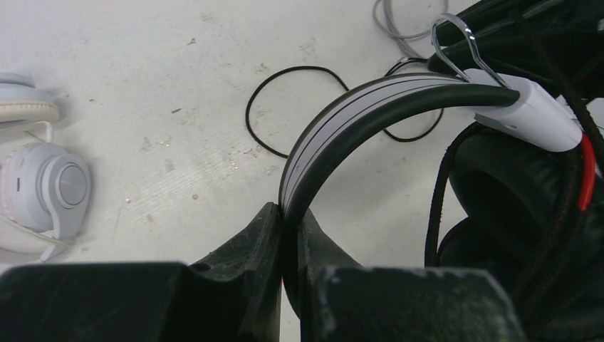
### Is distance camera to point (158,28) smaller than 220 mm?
no

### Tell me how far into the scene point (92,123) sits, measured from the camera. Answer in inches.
14.4

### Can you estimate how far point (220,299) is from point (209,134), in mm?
366

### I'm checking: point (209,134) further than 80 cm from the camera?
no

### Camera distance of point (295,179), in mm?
117

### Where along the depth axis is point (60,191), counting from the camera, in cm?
30.2

